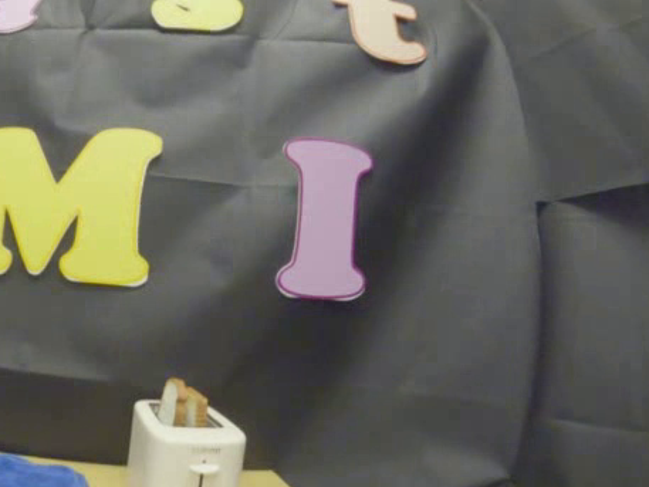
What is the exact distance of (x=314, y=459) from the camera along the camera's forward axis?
719mm

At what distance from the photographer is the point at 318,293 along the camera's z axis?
729mm

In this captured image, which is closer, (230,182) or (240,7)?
(230,182)

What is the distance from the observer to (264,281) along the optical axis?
727 millimetres

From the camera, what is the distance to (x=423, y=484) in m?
0.694

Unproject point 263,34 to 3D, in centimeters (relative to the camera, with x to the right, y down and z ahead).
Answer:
(-8.0, -49.3, 88.8)

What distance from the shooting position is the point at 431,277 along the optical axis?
0.773 metres

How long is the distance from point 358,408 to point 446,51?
80.9 centimetres

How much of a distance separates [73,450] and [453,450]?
2.153ft

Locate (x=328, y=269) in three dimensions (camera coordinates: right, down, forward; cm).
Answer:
(0.7, 4.4, 73.8)

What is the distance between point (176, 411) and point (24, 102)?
2.326ft

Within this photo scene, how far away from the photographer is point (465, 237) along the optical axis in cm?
78.9

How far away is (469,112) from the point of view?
2.817 ft

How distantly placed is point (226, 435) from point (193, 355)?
23.1cm

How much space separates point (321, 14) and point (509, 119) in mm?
439

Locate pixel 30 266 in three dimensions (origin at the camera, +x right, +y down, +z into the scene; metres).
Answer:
(-0.475, 0.024, 0.662)

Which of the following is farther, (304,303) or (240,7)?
(240,7)

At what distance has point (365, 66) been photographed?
867 mm

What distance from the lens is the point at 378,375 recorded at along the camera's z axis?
2.428 ft

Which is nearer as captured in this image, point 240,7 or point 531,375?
point 531,375

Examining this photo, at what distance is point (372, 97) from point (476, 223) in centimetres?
30.5
